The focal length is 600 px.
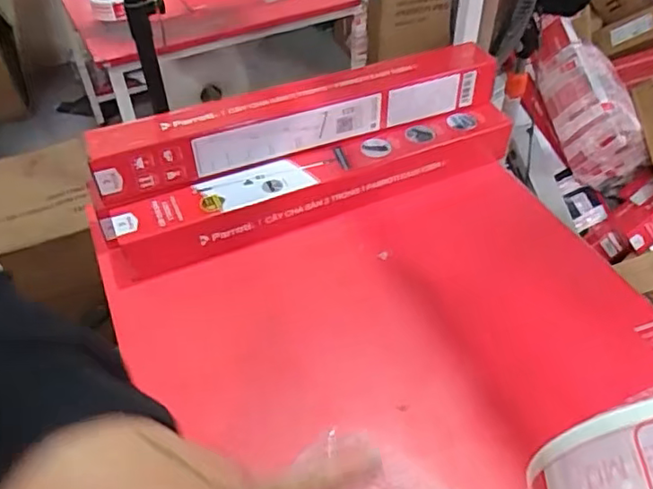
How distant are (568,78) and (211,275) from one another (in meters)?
1.66

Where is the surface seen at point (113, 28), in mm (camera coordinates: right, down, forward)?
(-519, -528, 1455)

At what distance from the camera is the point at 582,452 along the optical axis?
0.454 feet

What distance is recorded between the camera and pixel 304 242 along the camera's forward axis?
35.59 inches

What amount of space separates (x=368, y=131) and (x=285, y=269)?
27.6 cm

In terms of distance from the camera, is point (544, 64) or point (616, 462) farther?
point (544, 64)

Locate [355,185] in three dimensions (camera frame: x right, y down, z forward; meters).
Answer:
(0.046, -0.093, 0.948)

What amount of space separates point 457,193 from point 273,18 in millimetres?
771

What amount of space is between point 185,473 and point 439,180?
0.88 metres

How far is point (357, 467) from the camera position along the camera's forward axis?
27.6 centimetres

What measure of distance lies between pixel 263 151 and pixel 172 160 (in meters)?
0.14

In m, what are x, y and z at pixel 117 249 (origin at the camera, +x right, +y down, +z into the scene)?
(-0.313, 0.007, 0.890)

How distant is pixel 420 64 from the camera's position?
3.310 feet

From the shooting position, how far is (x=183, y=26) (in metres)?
1.44

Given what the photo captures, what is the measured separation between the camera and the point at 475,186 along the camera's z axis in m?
1.04

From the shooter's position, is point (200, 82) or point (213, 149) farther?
point (200, 82)

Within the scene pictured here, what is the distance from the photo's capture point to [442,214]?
1.00m

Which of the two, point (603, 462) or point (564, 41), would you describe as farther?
point (564, 41)

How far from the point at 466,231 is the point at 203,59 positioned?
1.25 meters

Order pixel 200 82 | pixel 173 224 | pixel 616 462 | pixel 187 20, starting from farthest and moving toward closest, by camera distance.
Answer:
pixel 200 82 → pixel 187 20 → pixel 173 224 → pixel 616 462

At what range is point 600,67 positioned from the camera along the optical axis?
1924mm

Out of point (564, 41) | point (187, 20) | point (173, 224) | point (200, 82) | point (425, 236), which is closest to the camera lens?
point (173, 224)

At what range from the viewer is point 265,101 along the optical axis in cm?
91.8
